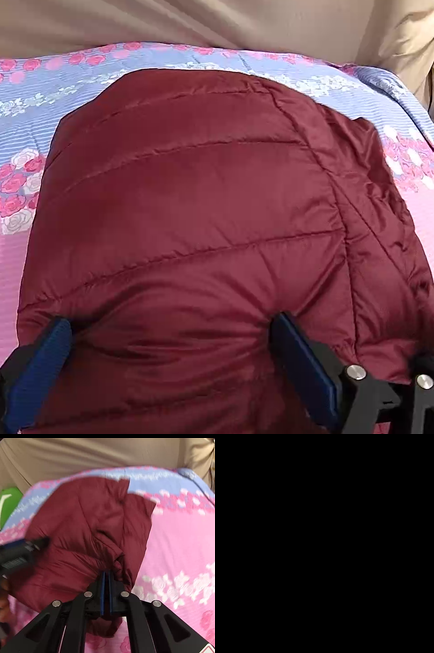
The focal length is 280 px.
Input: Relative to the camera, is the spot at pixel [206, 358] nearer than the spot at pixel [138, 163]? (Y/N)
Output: Y
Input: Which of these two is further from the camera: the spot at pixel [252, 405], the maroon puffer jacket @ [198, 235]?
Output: the maroon puffer jacket @ [198, 235]
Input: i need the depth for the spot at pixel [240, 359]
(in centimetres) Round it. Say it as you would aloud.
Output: ten centimetres
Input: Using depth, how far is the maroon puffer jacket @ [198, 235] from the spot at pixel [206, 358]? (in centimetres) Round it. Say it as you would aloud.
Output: five centimetres
